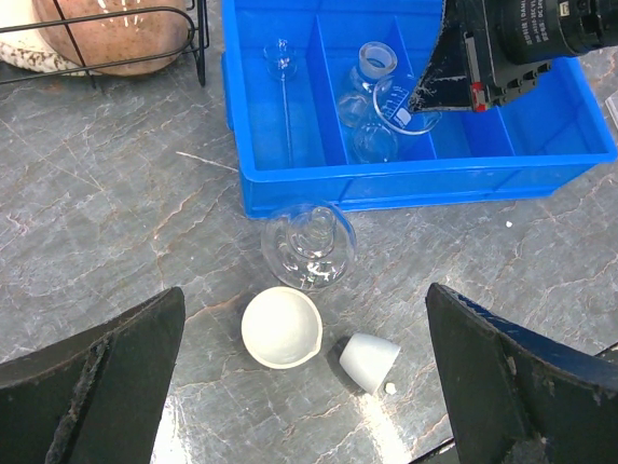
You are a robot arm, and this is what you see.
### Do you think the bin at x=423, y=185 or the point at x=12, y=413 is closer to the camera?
The point at x=12, y=413.

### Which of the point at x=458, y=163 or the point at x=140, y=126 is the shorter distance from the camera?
The point at x=458, y=163.

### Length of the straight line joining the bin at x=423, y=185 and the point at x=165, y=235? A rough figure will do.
23 cm.

